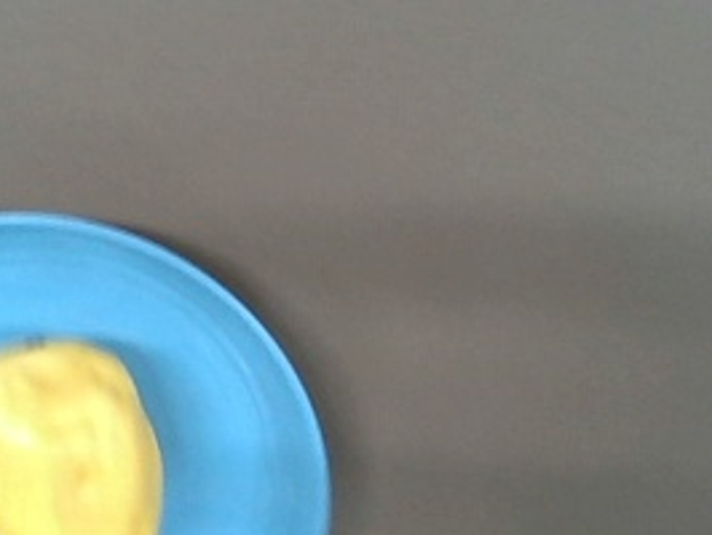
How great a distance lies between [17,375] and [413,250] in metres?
0.134

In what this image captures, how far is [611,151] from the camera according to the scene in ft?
1.130

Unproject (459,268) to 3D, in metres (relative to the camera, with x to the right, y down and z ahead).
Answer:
(0.033, 0.001, 0.350)

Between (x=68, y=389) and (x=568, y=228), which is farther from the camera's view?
(x=568, y=228)

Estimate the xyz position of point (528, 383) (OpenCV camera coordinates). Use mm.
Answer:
(59, 41, 363)

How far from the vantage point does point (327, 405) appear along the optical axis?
0.358m

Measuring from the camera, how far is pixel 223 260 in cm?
34.3

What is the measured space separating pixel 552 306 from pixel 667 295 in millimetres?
38

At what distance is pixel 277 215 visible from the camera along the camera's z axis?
1.117ft

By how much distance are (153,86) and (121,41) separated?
17 mm

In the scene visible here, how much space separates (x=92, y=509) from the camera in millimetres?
307

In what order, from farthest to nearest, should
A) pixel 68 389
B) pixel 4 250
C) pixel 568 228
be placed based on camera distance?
pixel 568 228, pixel 4 250, pixel 68 389

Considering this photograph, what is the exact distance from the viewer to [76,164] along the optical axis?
331 millimetres

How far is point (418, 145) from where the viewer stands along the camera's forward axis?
33.9 cm

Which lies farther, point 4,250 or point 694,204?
point 694,204

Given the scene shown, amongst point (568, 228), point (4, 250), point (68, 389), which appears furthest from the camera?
point (568, 228)

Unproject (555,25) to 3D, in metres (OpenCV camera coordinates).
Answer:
(0.060, -0.074, 0.333)

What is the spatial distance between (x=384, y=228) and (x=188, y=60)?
83 millimetres

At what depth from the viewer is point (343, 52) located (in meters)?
0.330

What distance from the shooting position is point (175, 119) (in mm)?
330

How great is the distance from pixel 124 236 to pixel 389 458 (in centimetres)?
12.3

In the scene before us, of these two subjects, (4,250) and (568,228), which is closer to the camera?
(4,250)
